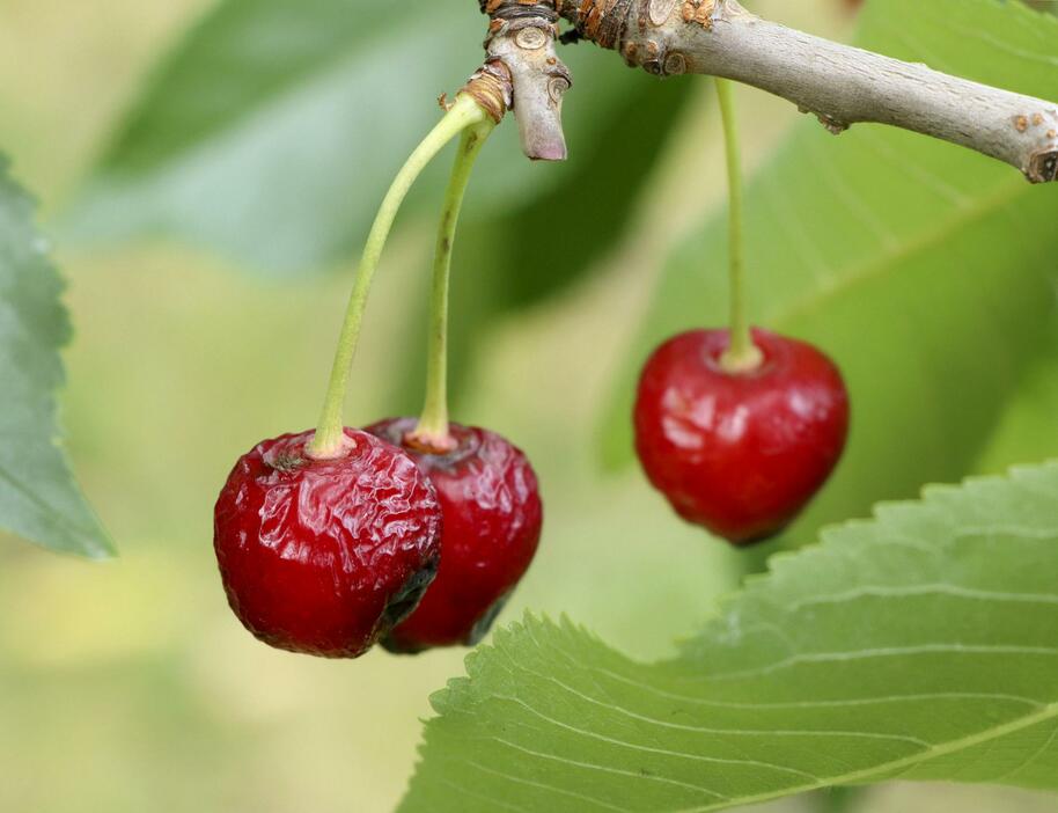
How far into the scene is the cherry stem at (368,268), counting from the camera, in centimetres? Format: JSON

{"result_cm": 20.2}

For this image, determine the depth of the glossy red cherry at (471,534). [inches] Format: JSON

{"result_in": 8.9}

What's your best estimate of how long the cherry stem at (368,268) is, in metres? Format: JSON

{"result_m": 0.036}

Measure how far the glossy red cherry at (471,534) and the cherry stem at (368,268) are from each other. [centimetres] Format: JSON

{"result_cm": 3.6}

